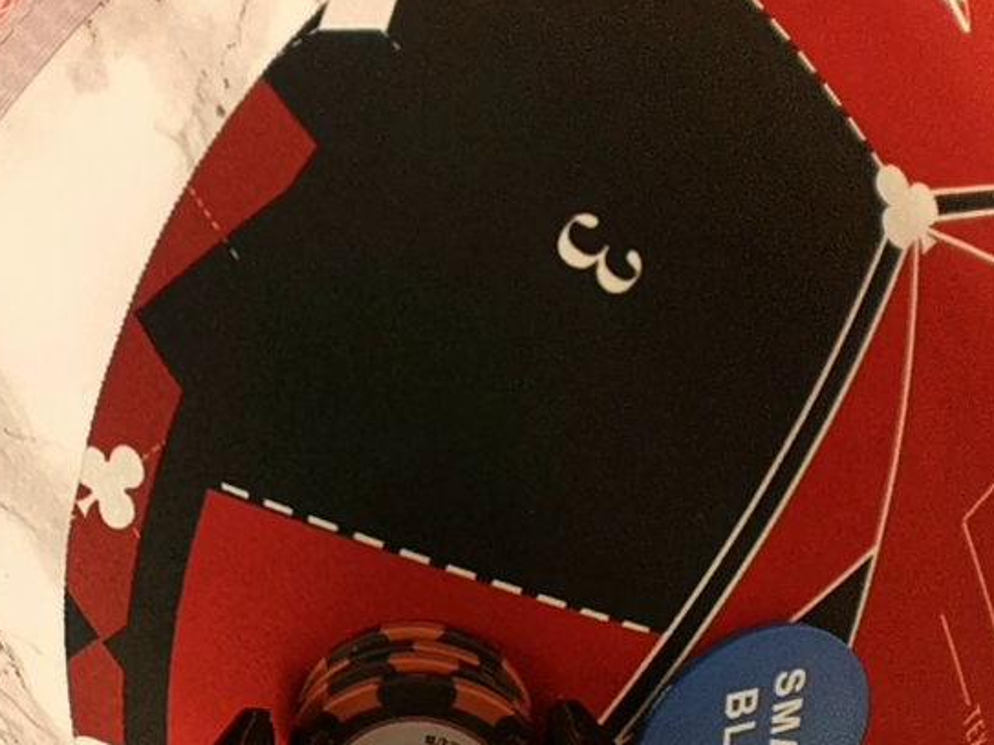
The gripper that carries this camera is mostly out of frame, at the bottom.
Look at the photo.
Measure the gap from the fingertips to the blue marker. I need it in meters. Format: JSON
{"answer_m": 0.060}
